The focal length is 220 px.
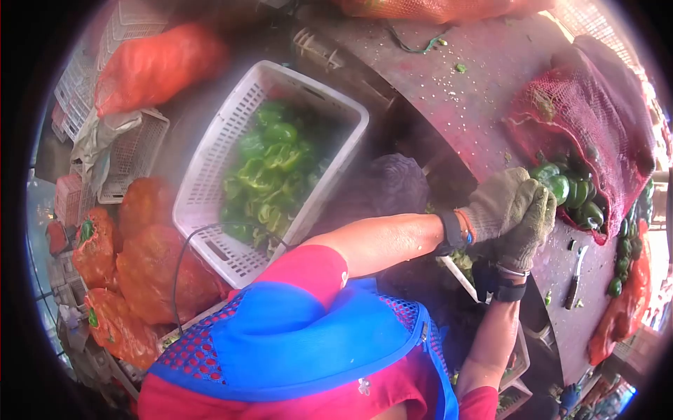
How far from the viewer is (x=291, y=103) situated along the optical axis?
1.878 feet

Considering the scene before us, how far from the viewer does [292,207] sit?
1.875ft

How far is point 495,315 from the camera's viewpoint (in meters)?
0.248

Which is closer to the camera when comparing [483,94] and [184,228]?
[483,94]

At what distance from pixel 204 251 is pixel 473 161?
2.076 ft

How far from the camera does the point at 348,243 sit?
235 mm

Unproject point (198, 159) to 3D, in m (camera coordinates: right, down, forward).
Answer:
(-0.406, -0.151, 0.437)

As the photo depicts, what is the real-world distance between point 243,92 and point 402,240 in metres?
0.519

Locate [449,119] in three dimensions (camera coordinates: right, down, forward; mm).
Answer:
(166, -172, 327)

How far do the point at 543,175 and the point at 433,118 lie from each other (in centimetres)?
22.8

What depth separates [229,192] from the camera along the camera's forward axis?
0.571m

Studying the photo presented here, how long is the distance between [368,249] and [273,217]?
0.428 meters

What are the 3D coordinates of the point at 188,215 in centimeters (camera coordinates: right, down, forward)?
(-47.5, -0.5, 47.8)

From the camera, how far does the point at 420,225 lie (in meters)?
0.250

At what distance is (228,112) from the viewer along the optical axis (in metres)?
0.430

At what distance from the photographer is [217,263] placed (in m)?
0.452

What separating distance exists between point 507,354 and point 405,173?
32.3cm

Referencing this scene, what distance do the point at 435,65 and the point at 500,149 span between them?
0.202 metres

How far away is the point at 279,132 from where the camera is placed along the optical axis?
496mm
